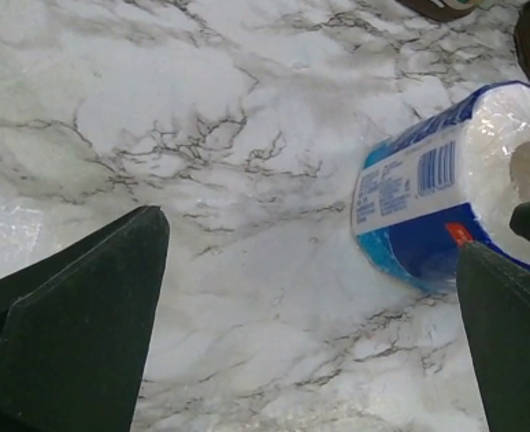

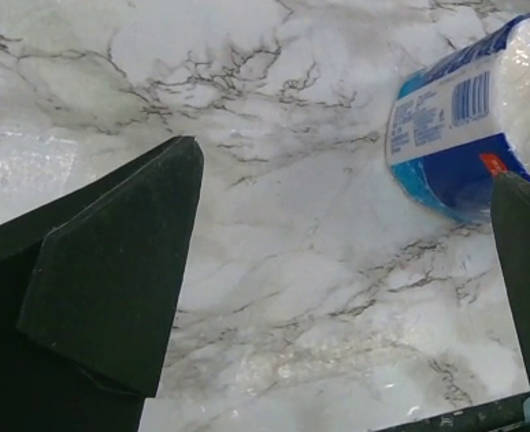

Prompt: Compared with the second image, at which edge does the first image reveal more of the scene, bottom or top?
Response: Top

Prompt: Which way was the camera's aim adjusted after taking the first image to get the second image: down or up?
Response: Down

